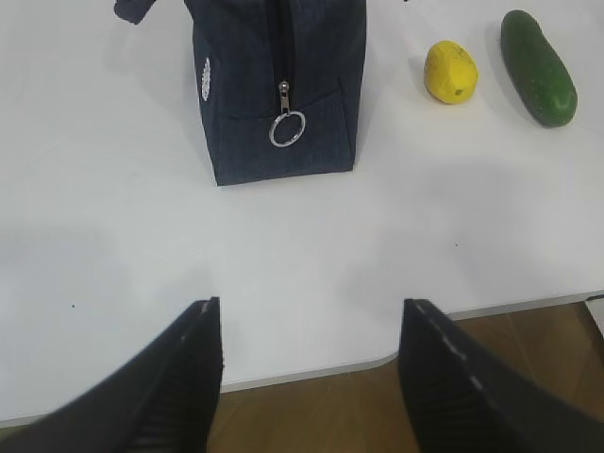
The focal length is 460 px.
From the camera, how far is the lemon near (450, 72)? Depth: 466 mm.
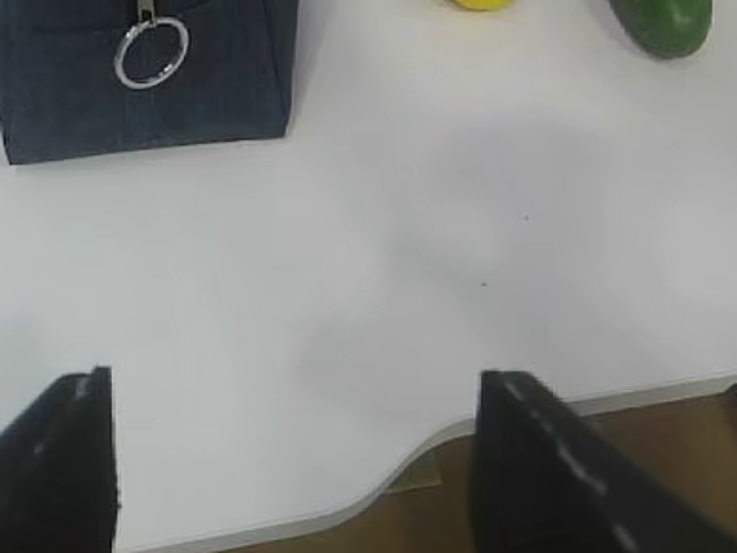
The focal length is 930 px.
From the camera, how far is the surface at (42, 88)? Depth: 381 mm.
